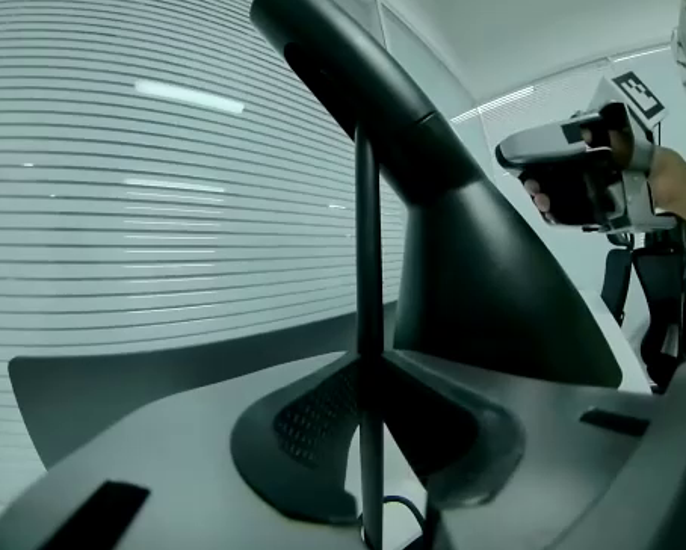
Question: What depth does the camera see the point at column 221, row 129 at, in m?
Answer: About 0.339 metres from the camera.

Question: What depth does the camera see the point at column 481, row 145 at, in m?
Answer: About 1.290 metres from the camera.

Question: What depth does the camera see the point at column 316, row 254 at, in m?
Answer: About 0.475 metres from the camera.

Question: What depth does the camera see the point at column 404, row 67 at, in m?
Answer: About 0.719 metres from the camera.

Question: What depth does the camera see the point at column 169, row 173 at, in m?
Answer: About 0.296 metres from the camera.

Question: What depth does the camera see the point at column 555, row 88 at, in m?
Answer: About 0.902 metres from the camera.

